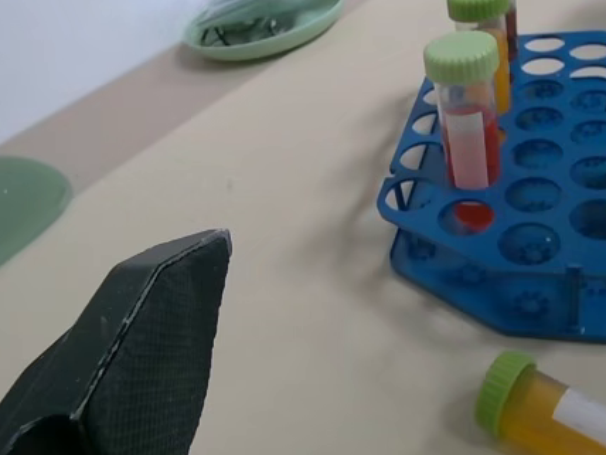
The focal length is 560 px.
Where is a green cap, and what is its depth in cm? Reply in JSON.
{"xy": [509, 364], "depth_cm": 22.1}
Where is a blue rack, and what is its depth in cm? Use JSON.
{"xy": [540, 275], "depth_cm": 23.7}
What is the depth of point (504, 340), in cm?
26.4
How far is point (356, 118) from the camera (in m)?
0.459
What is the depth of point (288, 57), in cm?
59.6
